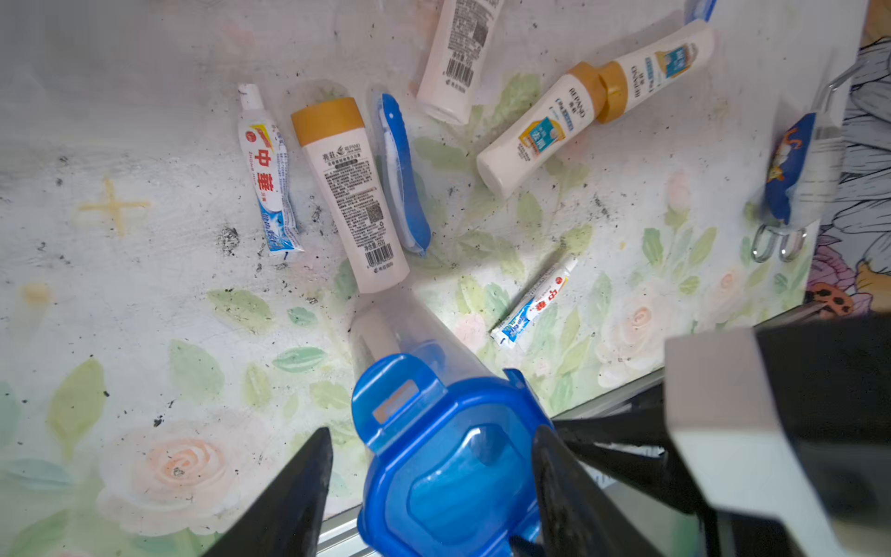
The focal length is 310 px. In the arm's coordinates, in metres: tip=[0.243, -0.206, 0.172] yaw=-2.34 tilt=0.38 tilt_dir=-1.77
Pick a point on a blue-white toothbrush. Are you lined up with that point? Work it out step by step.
Blue-white toothbrush: pixel (402, 173)
Where the gripper would land: (415, 396)
Gap right in the image ~ 0.025 m, ignoring height (the point only appears left of the landing spot because of the viewpoint)
Gap up in the image ~ 0.077 m
Image right, in the arm's axes = (cos(yaw), sin(yaw)) = (cos(-2.34), sin(-2.34)) = (-0.696, -0.718)
Image up, in the arm's axes = (-sin(yaw), cos(yaw)) = (0.718, -0.696)
Move = gap right * image right + gap up * image up = 0.025 * (-0.696, -0.718) + 0.077 * (0.718, -0.696) = (0.038, -0.072) m
Goal = tip + move = (0.243, -0.206) + (0.038, -0.072) = (0.281, -0.278) m
Distance to move = sqrt(0.038**2 + (-0.072)**2) = 0.081 m
Lined up (within 0.02 m)? 0.081 >= 0.02, so no
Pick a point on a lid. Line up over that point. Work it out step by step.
Lid: pixel (448, 458)
Where the gripper would land: (415, 396)
Gap right in the image ~ 0.010 m
Gap up in the image ~ -0.025 m
Image right, in the arm's axes = (cos(yaw), sin(yaw)) = (cos(-2.34), sin(-2.34)) = (-0.696, -0.718)
Image up, in the arm's axes = (-sin(yaw), cos(yaw)) = (0.718, -0.696)
Move = gap right * image right + gap up * image up = 0.010 * (-0.696, -0.718) + (-0.025) * (0.718, -0.696) = (-0.025, 0.010) m
Goal = tip + move = (0.243, -0.206) + (-0.025, 0.010) = (0.218, -0.196) m
Distance to move = sqrt((-0.025)**2 + 0.010**2) = 0.027 m
Lined up to begin with (within 0.02 m)? 0.027 >= 0.02, so no
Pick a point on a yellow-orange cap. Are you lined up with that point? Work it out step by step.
Yellow-orange cap: pixel (330, 121)
Where the gripper would land: (415, 396)
Gap right in the image ~ -0.020 m
Gap up in the image ~ 0.106 m
Image right, in the arm's axes = (cos(yaw), sin(yaw)) = (cos(-2.34), sin(-2.34)) = (-0.696, -0.718)
Image up, in the arm's axes = (-sin(yaw), cos(yaw)) = (0.718, -0.696)
Move = gap right * image right + gap up * image up = -0.020 * (-0.696, -0.718) + 0.106 * (0.718, -0.696) = (0.090, -0.059) m
Goal = tip + move = (0.243, -0.206) + (0.090, -0.059) = (0.333, -0.265) m
Distance to move = sqrt(0.090**2 + (-0.059)**2) = 0.108 m
Lined up (within 0.02 m)? 0.108 >= 0.02, so no
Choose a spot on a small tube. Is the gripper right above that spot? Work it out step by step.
Small tube: pixel (532, 304)
Where the gripper would land: (415, 396)
Gap right in the image ~ 0.144 m
Gap up in the image ~ -0.031 m, ignoring height (the point only appears above the landing spot because of the viewpoint)
Image right, in the arm's axes = (cos(yaw), sin(yaw)) = (cos(-2.34), sin(-2.34)) = (-0.696, -0.718)
Image up, in the arm's axes = (-sin(yaw), cos(yaw)) = (0.718, -0.696)
Move = gap right * image right + gap up * image up = 0.144 * (-0.696, -0.718) + (-0.031) * (0.718, -0.696) = (-0.122, -0.082) m
Goal = tip + move = (0.243, -0.206) + (-0.122, -0.082) = (0.121, -0.288) m
Distance to move = sqrt((-0.122)**2 + (-0.082)**2) = 0.147 m
Lined up (within 0.02 m)? 0.147 >= 0.02, so no
